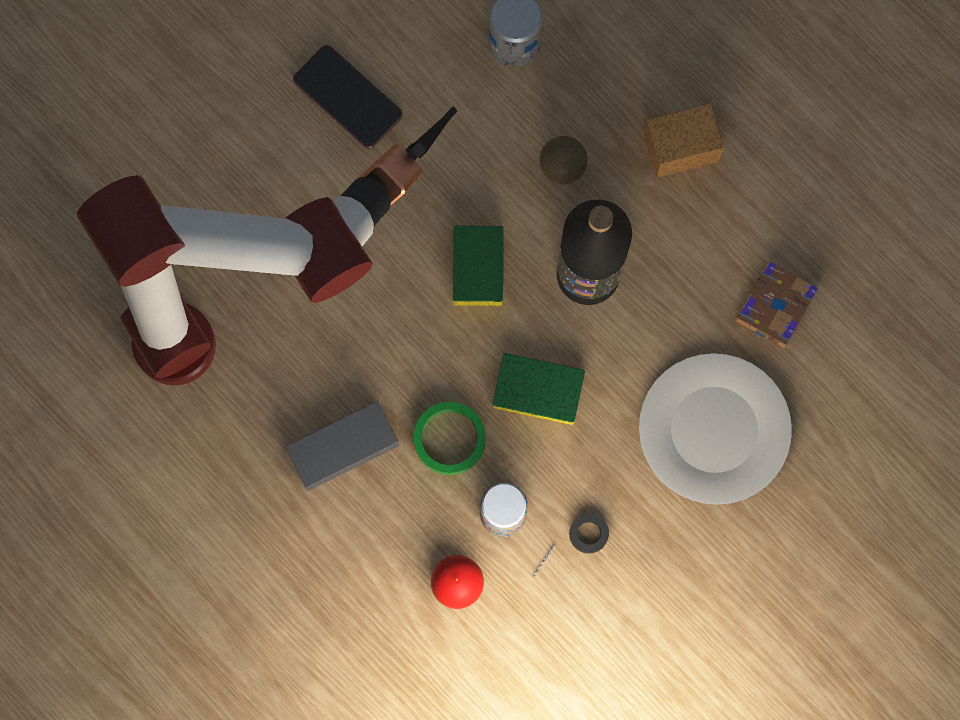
Operator: Is the sponge at 538,388 in excess of 2 m from the lens? Return a boolean.
Robot: True
Operator: Estimate the camera's range to the can at 515,31. Measure in meters. Round it.
Robot: ~2.9 m
Operator: Distance of the surface at 61,614 from the lens, in meters? Round it.
Robot: ~2.8 m
Operator: How much is the distance from the box at 776,304 to the sponge at 538,388, in meters? Round it.
Robot: ~0.3 m
Operator: The surface at 132,250 is less than 1 m from camera, true? Return a boolean.
Robot: False
